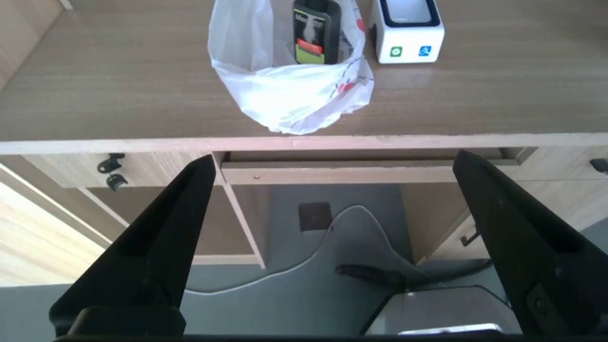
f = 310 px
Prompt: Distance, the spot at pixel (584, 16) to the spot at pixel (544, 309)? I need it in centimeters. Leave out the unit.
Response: 73.8

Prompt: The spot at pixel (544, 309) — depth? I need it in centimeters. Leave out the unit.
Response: 8.0

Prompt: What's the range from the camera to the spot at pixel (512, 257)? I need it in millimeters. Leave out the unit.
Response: 92

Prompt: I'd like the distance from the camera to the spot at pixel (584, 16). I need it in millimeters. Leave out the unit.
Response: 564

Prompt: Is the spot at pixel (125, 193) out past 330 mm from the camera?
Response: yes

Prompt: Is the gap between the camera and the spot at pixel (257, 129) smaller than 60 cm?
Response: yes

